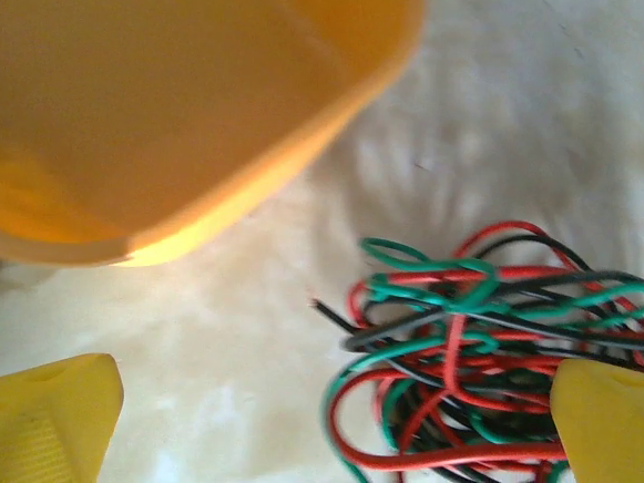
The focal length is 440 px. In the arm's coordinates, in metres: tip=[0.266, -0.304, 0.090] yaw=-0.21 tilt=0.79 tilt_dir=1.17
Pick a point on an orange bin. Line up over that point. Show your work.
Orange bin: pixel (165, 84)
Where the gripper would land: (296, 373)
Offset right in the picture: about -0.060 m
Offset up in the picture: about 0.116 m
Picture right, in the arm's axes = (cos(yaw), sin(yaw)) = (cos(-0.21), sin(-0.21)) = (0.978, -0.208)
Picture up, in the arm's axes = (-sin(yaw), cos(yaw)) = (0.208, 0.978)
Move = offset right * picture right + offset up * picture up = -0.060 * (0.978, -0.208) + 0.116 * (0.208, 0.978) = (-0.035, 0.126) m
Goal = tip + move = (0.266, -0.304) + (-0.035, 0.126) = (0.231, -0.178) m
Distance to move = sqrt((-0.035)^2 + 0.126^2) = 0.131 m
Lined up before moving (within 0.02 m)? 0.131 >= 0.02, so no
